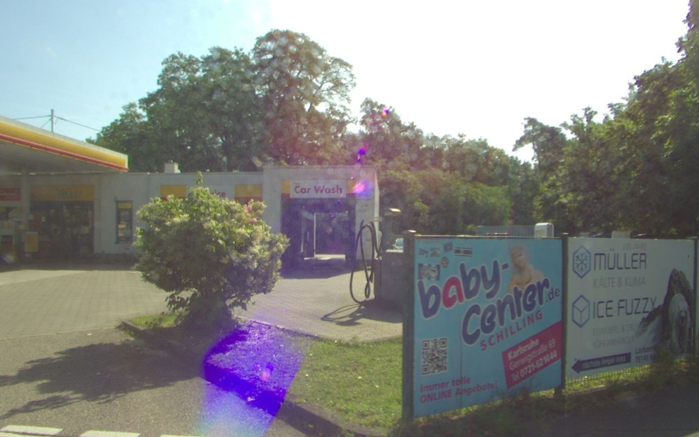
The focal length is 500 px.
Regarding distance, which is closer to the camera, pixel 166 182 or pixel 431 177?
pixel 166 182

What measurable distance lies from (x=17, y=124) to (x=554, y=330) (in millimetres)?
20008

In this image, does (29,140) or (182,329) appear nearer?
(182,329)

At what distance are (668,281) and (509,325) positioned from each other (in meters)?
2.63

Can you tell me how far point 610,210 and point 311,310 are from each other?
17.7 metres

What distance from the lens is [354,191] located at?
2302 cm

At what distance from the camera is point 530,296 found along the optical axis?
4753mm

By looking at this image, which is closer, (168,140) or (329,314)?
(329,314)

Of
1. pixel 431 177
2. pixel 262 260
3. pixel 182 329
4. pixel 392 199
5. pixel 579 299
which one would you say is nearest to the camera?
pixel 579 299

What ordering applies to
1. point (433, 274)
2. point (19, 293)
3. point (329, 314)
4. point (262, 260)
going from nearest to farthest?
point (433, 274) → point (262, 260) → point (329, 314) → point (19, 293)

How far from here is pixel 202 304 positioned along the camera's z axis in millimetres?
7241

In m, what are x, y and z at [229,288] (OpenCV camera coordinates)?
(-1.85, 1.03, 7.52)

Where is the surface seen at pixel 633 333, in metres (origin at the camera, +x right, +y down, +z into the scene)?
(3.08, 1.21, 5.66)

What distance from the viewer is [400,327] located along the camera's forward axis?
351 inches

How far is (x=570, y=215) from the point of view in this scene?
86.0 ft

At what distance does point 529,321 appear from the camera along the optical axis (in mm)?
4756

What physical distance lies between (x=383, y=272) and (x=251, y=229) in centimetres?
415

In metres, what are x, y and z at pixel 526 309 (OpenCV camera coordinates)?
(1.62, 0.81, 4.74)

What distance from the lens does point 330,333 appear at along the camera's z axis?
27.6 feet

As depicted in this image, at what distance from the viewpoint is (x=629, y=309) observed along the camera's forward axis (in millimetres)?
5599

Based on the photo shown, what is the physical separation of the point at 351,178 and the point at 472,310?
1891cm

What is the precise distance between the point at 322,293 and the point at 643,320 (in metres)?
9.08

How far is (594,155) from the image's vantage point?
26681mm
